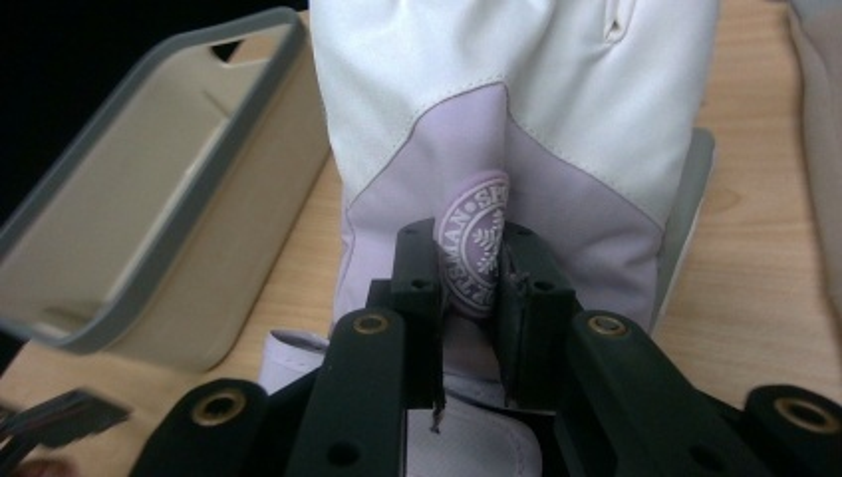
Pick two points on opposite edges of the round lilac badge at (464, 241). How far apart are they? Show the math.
Physical size ≈ 1.3 cm
Edges: (437, 238), (498, 246)
Size in pixels = √((498 − 437)² + (246 − 238)²) = 62 px
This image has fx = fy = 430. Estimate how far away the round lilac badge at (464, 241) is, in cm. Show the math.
Depth = focal length × physical size / size in pixels = 430 × 1.3 / 62 = 9.0 cm
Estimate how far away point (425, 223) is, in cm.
10.7
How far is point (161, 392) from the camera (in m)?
0.29
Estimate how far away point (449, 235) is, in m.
0.09
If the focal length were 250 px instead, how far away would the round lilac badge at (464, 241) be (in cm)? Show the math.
Depth = focal length × physical size / size in pixels = 250 × 1.3 / 62 = 5.2 cm
